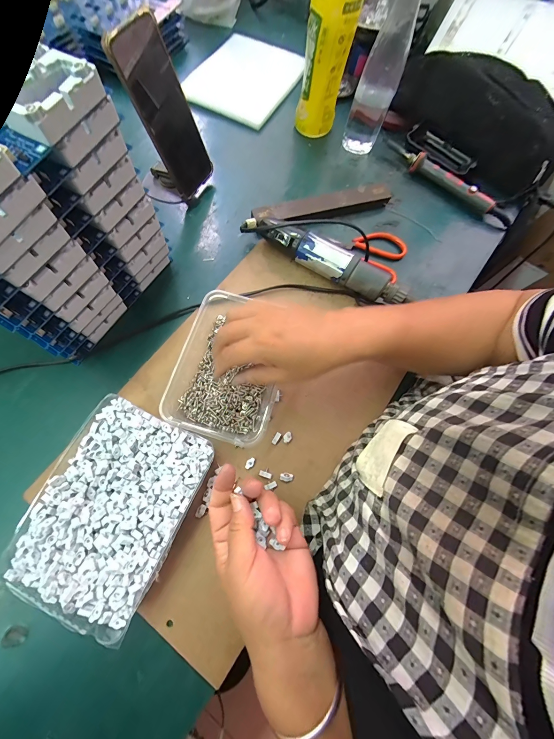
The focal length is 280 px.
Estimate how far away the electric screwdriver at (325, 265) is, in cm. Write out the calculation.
Opposite edges: (251, 218), (401, 303)
Real size across the line of sight: about 23.1 cm
Size in the image = sqrt((401 - 251)^2 + (303 - 218)^2) = 172 px
Distance from the camera = focal length * real size / size in the image = 280 * 23.1 / 172 = 37.6 cm
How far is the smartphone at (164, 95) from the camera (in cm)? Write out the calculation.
Opposite edges: (124, 21), (193, 199)
Real size across the line of sight: about 24.3 cm
Size in the image = sqrt((193 - 124)^2 + (199 - 21)^2) = 191 px
Distance from the camera = focal length * real size / size in the image = 280 * 24.3 / 191 = 35.6 cm
